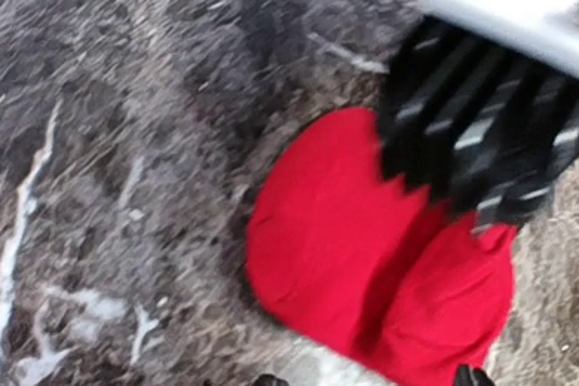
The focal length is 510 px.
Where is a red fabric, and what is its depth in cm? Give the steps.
Pixel: (361, 266)
Endpoints: (271, 172), (487, 350)
Size in pixels = √((487 - 271)² + (350 - 172)²) = 280 px
True size ≈ 9.0 cm
Distance from the camera = focal length · true size / size in pixels = 510 · 9.0 / 280 = 16.4 cm
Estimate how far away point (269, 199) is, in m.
0.157
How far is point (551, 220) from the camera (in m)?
0.206
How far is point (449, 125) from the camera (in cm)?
7.5
